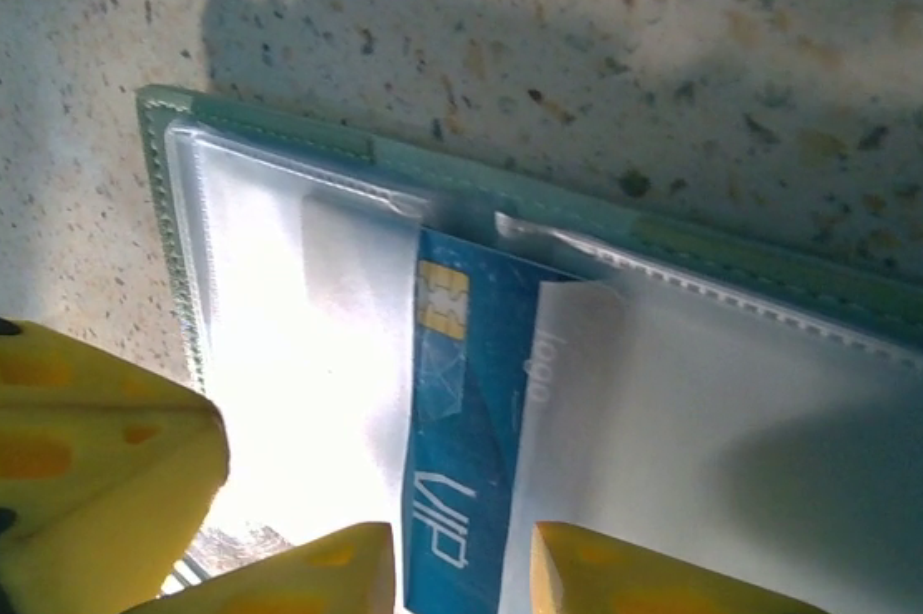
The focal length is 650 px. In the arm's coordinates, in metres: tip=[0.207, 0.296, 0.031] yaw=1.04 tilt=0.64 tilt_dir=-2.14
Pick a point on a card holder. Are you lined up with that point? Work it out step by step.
Card holder: pixel (782, 272)
Going straight down, the gripper lands at: (513, 502)
Offset right in the picture: about 0.030 m
Offset up in the picture: about 0.044 m
Picture right, in the arm's axes = (cos(yaw), sin(yaw)) = (cos(1.04), sin(1.04)) = (0.506, 0.862)
Picture up, in the arm's axes = (-sin(yaw), cos(yaw)) = (-0.862, 0.506)
Move = offset right * picture right + offset up * picture up = 0.030 * (0.506, 0.862) + 0.044 * (-0.862, 0.506) = (-0.023, 0.048) m
New position = tip + move = (0.207, 0.296) + (-0.023, 0.048) = (0.184, 0.344) m
Length of the move = sqrt((-0.023)^2 + 0.048^2) = 0.053 m
Lined up (within 0.02 m)? 0.053 >= 0.02, so no
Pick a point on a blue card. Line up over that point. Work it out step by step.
Blue card: pixel (459, 425)
Going straight down, the gripper lands at: (513, 502)
Offset right in the picture: about -0.011 m
Offset up in the picture: about 0.011 m
Picture right, in the arm's axes = (cos(yaw), sin(yaw)) = (cos(1.04), sin(1.04)) = (0.506, 0.862)
Picture up, in the arm's axes = (-sin(yaw), cos(yaw)) = (-0.862, 0.506)
Move = offset right * picture right + offset up * picture up = -0.011 * (0.506, 0.862) + 0.011 * (-0.862, 0.506) = (-0.015, -0.004) m
New position = tip + move = (0.207, 0.296) + (-0.015, -0.004) = (0.192, 0.292) m
Length of the move = sqrt((-0.015)^2 + (-0.004)^2) = 0.016 m
Lined up to begin with (within 0.02 m)? 0.016 < 0.02, so yes
